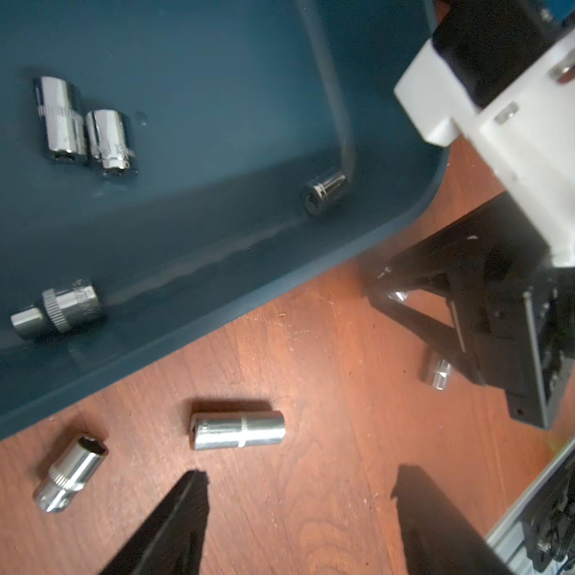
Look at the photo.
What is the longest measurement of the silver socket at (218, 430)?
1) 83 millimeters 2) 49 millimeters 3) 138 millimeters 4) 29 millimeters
2
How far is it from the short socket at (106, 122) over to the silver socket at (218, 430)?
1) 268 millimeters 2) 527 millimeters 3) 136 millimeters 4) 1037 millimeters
3
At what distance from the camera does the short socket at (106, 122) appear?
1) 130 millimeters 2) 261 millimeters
1
